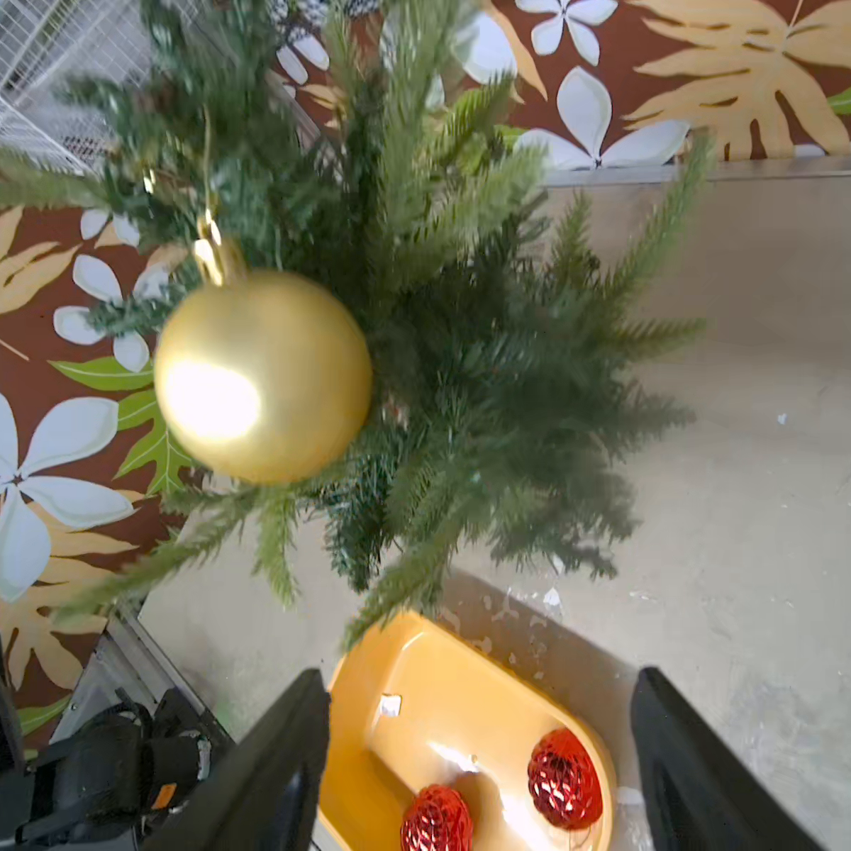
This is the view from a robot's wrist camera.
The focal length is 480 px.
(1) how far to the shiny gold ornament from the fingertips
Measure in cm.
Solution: Around 8.6 cm.
